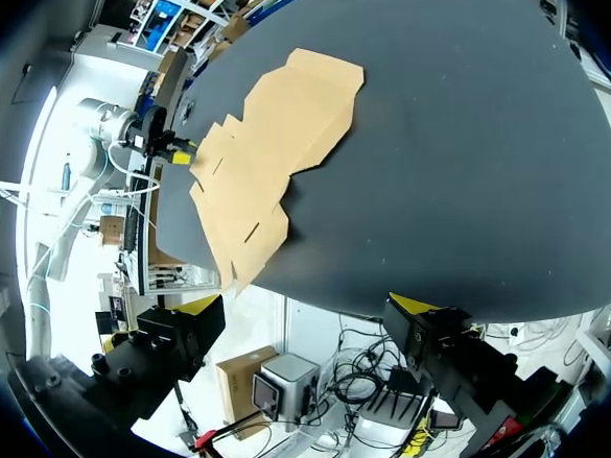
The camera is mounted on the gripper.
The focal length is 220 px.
The spot at pixel (211, 286) closer than 100 cm to the lens? -> Nope.
What distance is the spot at pixel (142, 233) from the camera at? -> 116.6 cm.
Camera distance of the cardboard box at (273, 149)? -> 31.7 cm.
Is the spot at pixel (353, 278) at less than 52 cm from the camera? -> Yep.
